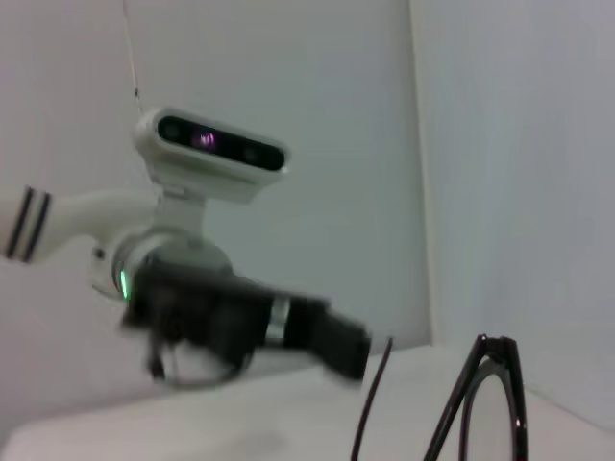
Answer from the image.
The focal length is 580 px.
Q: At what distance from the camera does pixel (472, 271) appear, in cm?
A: 69.7 centimeters
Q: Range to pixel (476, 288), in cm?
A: 69.4 centimeters
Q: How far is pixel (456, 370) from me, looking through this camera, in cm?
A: 69.3 centimeters
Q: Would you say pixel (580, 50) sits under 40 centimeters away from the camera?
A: No
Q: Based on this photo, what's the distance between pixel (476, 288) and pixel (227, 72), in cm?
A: 38.9 centimeters
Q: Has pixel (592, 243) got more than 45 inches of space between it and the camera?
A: No
